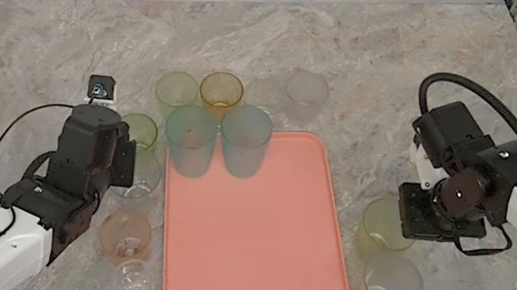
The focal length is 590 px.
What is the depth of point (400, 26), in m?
1.206
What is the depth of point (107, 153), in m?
0.674
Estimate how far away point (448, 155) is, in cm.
68.0
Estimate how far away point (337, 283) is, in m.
0.866
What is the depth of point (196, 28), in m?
1.204
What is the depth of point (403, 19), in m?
1.228
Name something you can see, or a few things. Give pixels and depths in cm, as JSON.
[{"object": "clear pinkish cup", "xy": [390, 288], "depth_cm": 85.4}, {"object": "pink tinted glass", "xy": [126, 237], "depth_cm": 90.7}, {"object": "pink rectangular tray", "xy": [253, 284], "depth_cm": 86.0}, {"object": "bright green glass", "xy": [142, 126], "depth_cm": 96.5}, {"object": "small clear glass", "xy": [133, 281], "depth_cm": 86.9}, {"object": "clear textured cup", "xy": [309, 88], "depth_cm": 100.9}]
